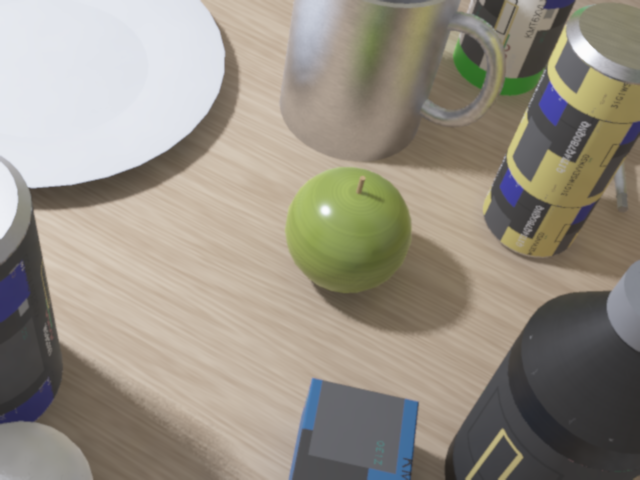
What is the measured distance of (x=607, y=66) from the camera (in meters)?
0.361

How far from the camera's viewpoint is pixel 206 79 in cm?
49.2

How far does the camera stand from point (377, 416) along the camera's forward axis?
0.352 meters

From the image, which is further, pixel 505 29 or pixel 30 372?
pixel 505 29

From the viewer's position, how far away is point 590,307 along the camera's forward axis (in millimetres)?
287

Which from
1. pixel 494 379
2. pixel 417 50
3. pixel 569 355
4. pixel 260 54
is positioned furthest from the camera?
pixel 260 54

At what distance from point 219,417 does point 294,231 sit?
92 millimetres

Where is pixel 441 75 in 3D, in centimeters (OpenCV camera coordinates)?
(7.7, -10.5, 54.5)

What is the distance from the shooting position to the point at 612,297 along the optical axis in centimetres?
27.3

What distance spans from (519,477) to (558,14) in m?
0.288

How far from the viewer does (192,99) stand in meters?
0.481

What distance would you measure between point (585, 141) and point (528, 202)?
0.052 meters

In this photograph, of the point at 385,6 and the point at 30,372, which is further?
the point at 385,6

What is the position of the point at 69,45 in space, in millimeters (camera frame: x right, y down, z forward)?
(-148, -115, 507)

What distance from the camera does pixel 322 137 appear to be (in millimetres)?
479

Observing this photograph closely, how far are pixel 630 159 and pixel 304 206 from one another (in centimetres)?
23.4

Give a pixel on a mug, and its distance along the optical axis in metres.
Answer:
[376,73], 0.436 metres

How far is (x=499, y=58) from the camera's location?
43.5cm
